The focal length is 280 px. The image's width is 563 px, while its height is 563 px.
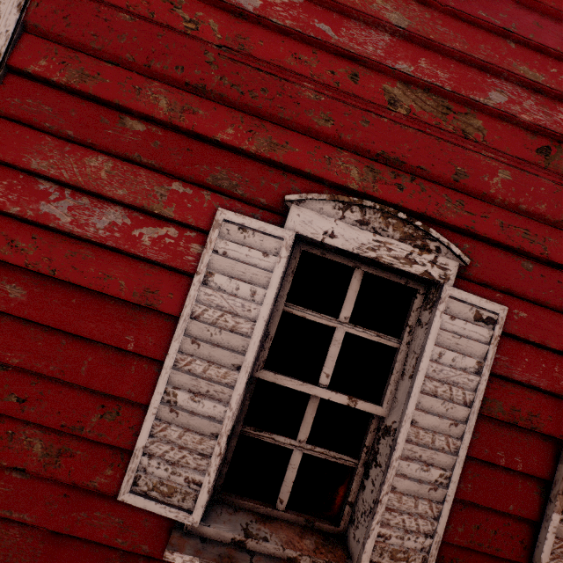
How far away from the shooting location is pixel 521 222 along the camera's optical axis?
4.81 ft

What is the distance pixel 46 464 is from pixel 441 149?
94.2 inches

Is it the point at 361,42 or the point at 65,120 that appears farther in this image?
the point at 361,42

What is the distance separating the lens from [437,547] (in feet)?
4.36

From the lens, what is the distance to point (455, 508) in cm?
140

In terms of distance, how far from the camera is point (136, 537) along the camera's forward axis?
50.5 inches

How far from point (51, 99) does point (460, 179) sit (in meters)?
2.02

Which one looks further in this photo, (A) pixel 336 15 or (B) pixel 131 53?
(A) pixel 336 15

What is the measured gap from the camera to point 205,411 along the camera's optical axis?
127 centimetres

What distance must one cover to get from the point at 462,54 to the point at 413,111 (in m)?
0.39

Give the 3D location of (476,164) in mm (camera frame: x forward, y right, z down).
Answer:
(1442, 998, -602)

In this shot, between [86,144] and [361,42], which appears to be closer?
[86,144]

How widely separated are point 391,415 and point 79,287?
160 centimetres

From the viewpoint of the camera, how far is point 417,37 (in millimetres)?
1439

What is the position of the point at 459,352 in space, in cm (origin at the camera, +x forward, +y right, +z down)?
(137, 86, 34)

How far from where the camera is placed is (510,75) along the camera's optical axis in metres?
1.47

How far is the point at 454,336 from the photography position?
53.2 inches

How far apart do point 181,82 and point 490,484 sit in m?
2.50

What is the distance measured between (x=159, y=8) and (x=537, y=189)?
2.10 meters

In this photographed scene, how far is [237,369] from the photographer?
1.28 meters

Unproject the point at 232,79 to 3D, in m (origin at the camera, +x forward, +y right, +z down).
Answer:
(1.36, -0.24, -0.98)
